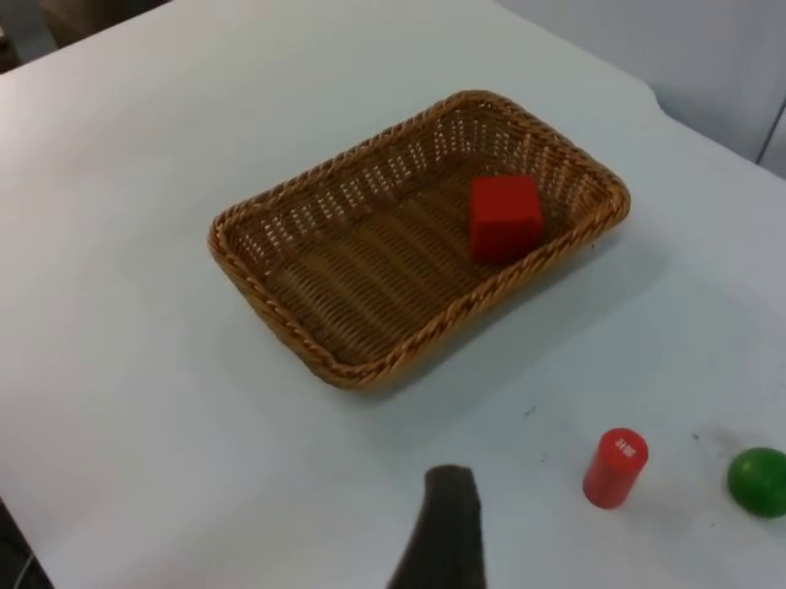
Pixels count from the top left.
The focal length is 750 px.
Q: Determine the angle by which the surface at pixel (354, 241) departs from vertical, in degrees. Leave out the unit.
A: 89
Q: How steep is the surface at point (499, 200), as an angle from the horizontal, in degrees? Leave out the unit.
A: 0
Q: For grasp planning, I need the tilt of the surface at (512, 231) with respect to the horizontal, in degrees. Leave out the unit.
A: 87
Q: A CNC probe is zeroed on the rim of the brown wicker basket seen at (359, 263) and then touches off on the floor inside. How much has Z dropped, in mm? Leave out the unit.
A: 53
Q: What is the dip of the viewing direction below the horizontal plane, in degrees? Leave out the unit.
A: 51
